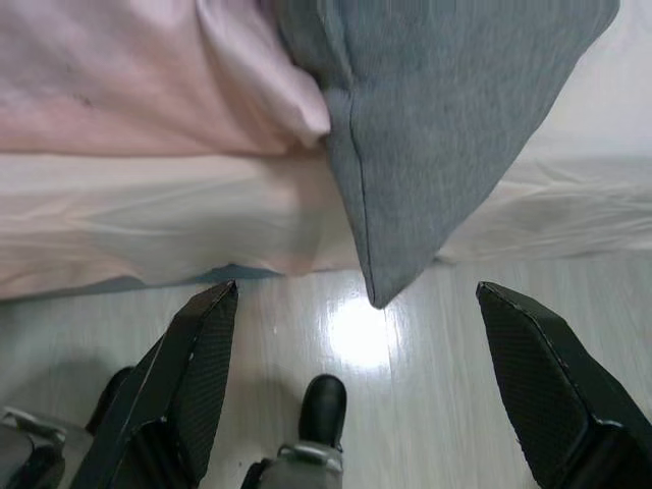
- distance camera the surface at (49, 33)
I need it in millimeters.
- Close to 185 mm.
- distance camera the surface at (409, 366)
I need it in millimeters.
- Close to 690 mm.
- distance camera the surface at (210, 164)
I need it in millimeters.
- Close to 254 mm.
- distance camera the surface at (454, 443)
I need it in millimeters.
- Close to 673 mm.
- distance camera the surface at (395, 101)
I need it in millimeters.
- Close to 139 mm.
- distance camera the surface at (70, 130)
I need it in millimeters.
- Close to 234 mm.
